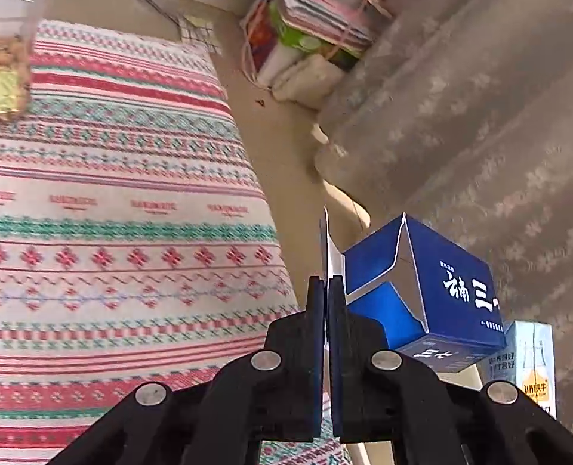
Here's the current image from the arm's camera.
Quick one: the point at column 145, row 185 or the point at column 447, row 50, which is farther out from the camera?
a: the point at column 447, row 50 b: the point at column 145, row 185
a
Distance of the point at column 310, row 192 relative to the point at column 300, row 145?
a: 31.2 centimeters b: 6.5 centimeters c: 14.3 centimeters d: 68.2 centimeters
c
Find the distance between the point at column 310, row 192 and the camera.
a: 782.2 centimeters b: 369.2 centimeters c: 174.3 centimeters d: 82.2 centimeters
d
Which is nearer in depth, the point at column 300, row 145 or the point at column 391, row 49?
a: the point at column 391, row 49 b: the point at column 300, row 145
a
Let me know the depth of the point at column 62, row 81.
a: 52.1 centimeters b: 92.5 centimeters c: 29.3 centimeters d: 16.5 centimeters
c
